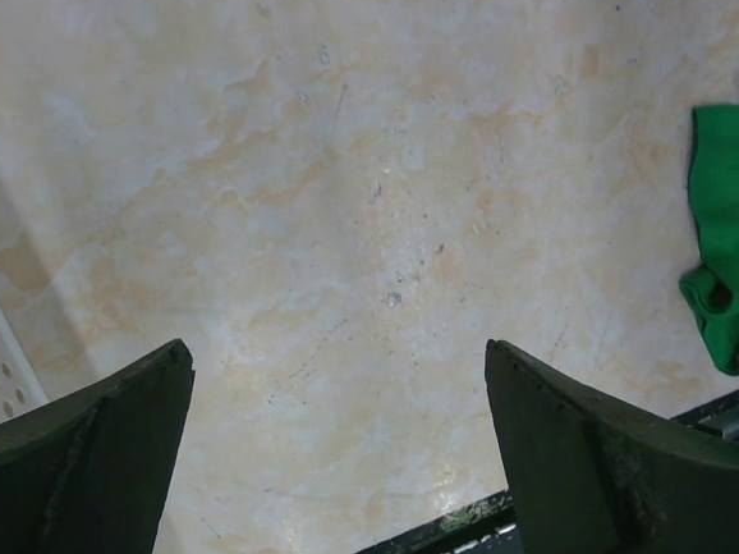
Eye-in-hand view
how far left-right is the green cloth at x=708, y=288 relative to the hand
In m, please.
0.27 to the right

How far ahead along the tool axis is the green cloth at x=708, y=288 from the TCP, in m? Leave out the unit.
0.15

